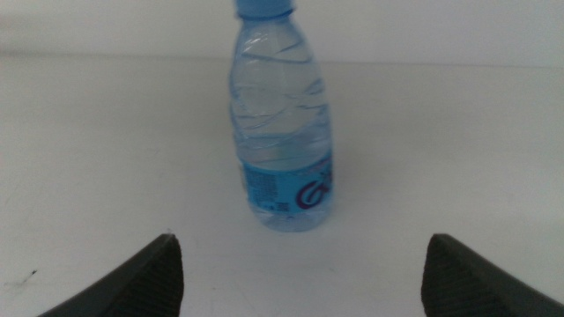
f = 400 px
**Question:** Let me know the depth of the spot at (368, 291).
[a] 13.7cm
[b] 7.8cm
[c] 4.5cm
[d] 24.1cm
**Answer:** d

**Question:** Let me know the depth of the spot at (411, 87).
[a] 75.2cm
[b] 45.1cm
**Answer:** b

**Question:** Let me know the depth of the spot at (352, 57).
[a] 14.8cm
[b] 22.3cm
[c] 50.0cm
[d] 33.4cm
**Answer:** c

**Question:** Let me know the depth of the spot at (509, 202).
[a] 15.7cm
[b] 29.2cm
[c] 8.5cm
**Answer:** b

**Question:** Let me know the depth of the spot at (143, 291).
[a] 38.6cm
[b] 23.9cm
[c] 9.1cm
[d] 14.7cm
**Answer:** c

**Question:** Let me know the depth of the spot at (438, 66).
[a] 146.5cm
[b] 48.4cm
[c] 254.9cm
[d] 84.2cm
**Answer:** b

